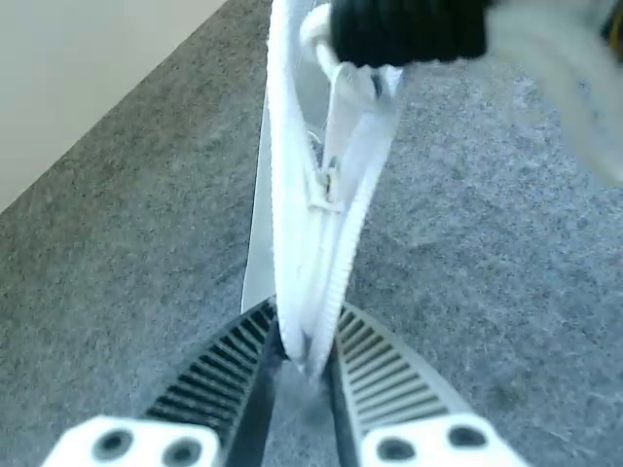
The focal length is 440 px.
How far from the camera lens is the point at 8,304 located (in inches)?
14.35

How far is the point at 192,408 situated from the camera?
85 mm

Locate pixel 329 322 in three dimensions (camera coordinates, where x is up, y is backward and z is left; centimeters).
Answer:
(-2.1, -10.7, -0.4)

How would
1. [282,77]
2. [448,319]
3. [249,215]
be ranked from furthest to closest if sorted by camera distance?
[249,215] > [448,319] > [282,77]

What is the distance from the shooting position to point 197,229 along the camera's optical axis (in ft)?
1.053

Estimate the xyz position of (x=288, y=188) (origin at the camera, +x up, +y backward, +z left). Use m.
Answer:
(0.011, -0.104, 0.006)

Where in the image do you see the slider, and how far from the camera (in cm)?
[326,181], 10.8 cm

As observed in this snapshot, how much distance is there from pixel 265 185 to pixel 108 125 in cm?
18.3

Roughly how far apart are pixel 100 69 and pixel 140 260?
0.630 feet

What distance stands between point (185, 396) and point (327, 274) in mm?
42

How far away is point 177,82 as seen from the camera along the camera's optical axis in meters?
0.383

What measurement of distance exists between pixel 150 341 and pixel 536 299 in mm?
242

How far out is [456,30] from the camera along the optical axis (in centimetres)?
8.8

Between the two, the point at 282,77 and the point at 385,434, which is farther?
the point at 282,77

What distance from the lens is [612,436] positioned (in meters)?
0.198

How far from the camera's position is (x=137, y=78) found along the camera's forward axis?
0.419 m

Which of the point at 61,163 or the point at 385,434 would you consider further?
the point at 61,163

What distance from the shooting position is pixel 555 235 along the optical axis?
23.5 centimetres
